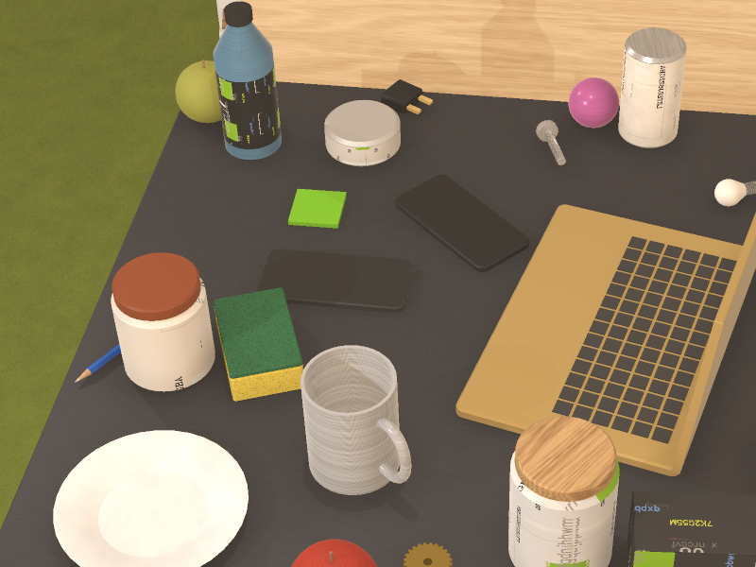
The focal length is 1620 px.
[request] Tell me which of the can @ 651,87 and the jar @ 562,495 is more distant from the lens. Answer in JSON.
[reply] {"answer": "can"}
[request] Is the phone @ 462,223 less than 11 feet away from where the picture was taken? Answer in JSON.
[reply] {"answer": true}
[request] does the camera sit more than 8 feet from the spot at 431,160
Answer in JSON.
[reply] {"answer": false}
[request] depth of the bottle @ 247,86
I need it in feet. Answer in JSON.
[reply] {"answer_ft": 5.8}
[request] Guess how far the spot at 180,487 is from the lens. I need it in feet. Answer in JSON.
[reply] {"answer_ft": 4.8}
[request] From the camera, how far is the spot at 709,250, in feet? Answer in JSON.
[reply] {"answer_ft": 5.5}
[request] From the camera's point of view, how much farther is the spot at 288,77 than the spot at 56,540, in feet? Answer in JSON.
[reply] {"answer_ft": 2.6}
